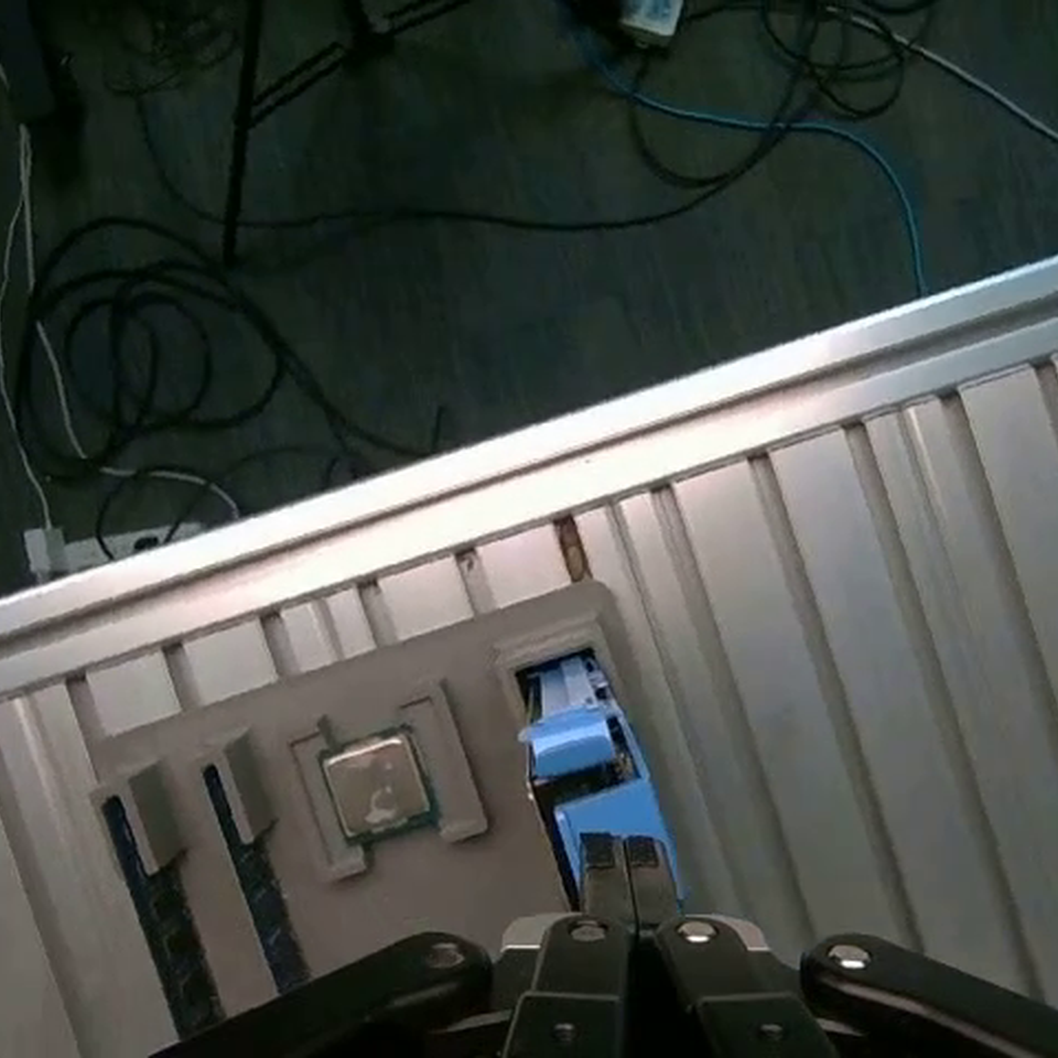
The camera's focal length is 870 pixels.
Q1. Advising a photographer using on-camera flash on two matching objects: which risks being underexposed, the disk or the square silver chip located at (380, 781)?
A1. The square silver chip.

Q2. Starting at the disk in the picture, which horizontal direction leads toward the square silver chip located at (380, 781), right or left?
A2. Left.

Q3. Would a gripper moving from the square silver chip located at (380, 781) to the disk need to go leftward in the frame?
A3. No.

Q4. If pixel size alone were used to judge real size, would that method underestimate or overestimate the square silver chip located at (380, 781) relative to the disk?
A4. Underestimate.

